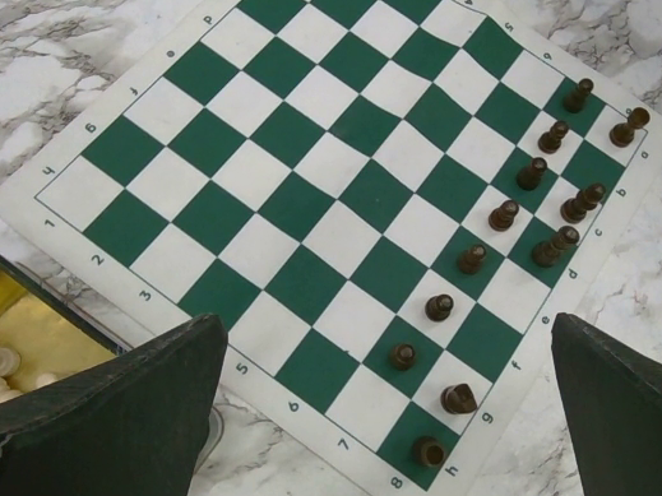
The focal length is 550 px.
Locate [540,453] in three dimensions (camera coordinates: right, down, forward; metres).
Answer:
(0.126, 0.124, 0.317)

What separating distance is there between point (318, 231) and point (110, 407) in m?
0.26

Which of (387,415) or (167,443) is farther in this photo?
(387,415)

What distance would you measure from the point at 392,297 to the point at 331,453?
99 mm

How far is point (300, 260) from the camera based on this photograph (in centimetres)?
35.3

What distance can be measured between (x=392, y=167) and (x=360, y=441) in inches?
6.93

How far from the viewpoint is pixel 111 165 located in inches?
14.72

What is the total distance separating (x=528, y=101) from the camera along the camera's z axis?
1.269ft

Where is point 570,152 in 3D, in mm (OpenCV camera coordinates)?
(171, -68, 375)

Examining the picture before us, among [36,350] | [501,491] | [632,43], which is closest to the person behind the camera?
[501,491]

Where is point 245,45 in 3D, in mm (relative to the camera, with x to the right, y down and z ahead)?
(-58, -142, 400)

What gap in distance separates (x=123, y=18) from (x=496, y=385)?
0.35 m

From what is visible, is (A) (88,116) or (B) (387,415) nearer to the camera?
(B) (387,415)

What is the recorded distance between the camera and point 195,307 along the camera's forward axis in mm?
345

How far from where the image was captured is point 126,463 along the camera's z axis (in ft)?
0.34

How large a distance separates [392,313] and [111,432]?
0.26 metres

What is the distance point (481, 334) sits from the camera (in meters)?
0.34

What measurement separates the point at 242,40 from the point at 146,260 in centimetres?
16.8

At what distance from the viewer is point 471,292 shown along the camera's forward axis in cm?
34.6

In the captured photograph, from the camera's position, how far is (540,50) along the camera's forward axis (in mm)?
400

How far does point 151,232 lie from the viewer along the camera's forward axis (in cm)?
36.0

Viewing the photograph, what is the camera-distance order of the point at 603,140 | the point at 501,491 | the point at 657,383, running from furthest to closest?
the point at 603,140
the point at 501,491
the point at 657,383

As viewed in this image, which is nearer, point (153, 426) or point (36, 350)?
point (153, 426)
